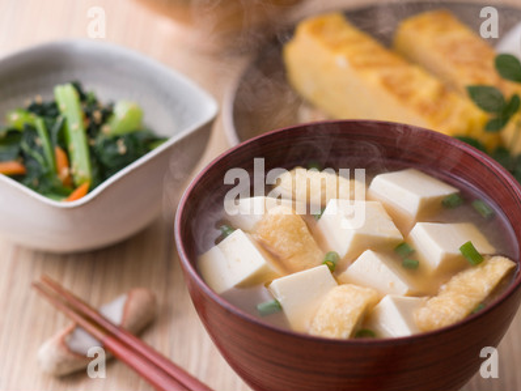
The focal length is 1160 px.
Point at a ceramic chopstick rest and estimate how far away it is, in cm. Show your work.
Location: (81, 341)
Edge pixels: (41, 366), (155, 296)
Span in pixels = sqrt((155 - 41)^2 + (366 - 296)^2) = 134 px
Actual span: about 4.7 cm
Depth = focal length * actual span / span in pixels = 1160 * 4.7 / 134 = 40.7 cm
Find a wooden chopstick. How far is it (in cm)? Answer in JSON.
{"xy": [122, 343], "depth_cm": 40.7}
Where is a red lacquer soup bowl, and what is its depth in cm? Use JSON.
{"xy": [355, 356], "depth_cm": 31.6}
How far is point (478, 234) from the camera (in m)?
0.358
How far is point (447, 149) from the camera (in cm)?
36.5
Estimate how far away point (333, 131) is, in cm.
37.2
